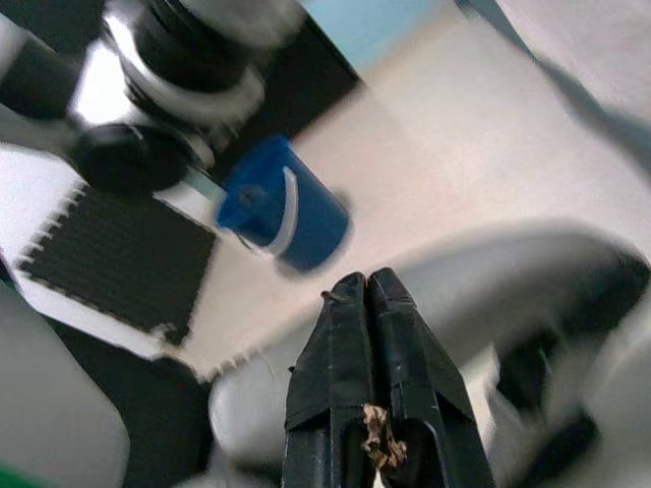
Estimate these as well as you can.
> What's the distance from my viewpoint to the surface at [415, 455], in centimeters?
6.1 centimetres
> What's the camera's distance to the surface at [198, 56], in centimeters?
19.8 centimetres
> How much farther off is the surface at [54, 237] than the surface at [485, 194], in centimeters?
26.4 centimetres
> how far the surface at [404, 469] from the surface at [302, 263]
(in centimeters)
95.6 centimetres
